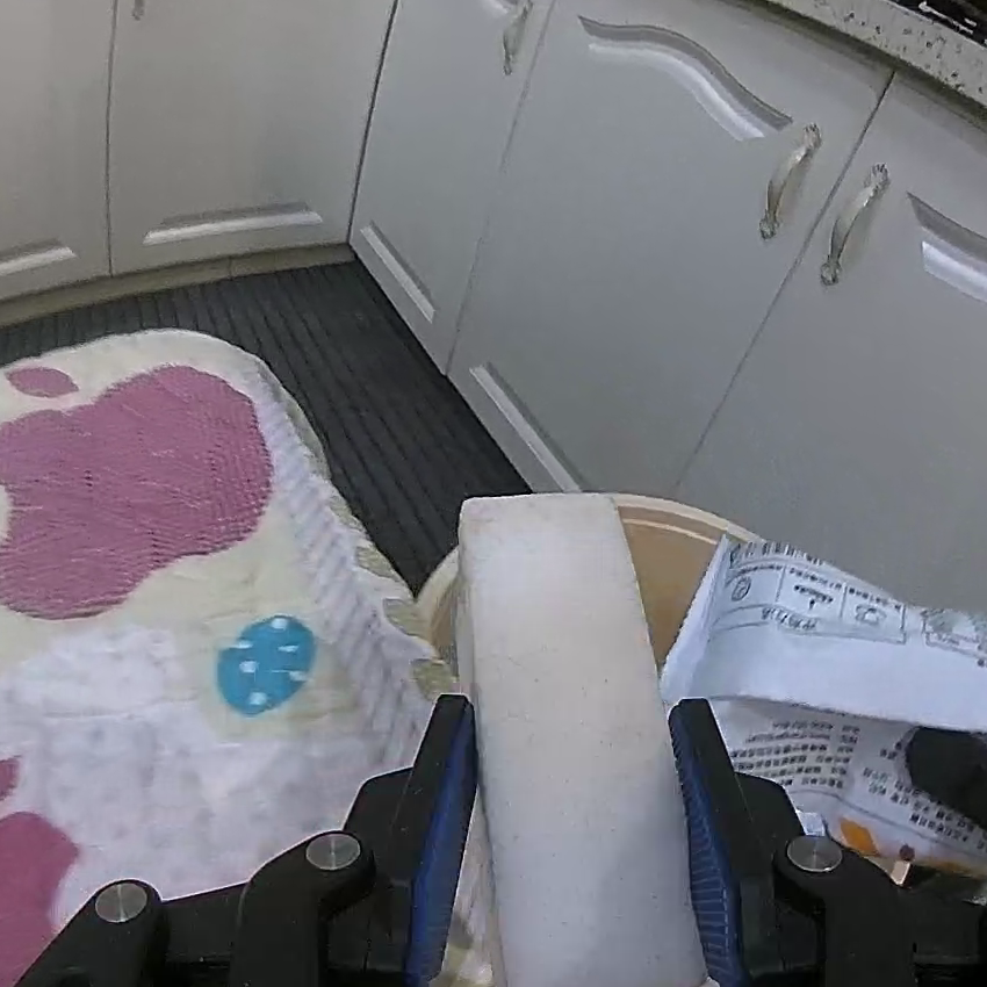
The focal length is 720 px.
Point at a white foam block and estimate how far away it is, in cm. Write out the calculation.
Location: (570, 756)
Edge pixels: (479, 761), (667, 737)
Size in the image = sqrt((667 - 479)^2 + (761 - 737)^2) = 190 px
Actual size ≈ 3.0 cm
Depth = focal length * actual size / size in the image = 720 * 3.0 / 190 = 11.4 cm
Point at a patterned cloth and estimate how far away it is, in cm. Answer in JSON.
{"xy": [117, 489], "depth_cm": 22.3}
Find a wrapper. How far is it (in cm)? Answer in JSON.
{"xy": [861, 652], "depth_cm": 17.7}
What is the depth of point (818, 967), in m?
0.062
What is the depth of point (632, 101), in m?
0.615
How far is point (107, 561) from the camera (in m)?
0.204
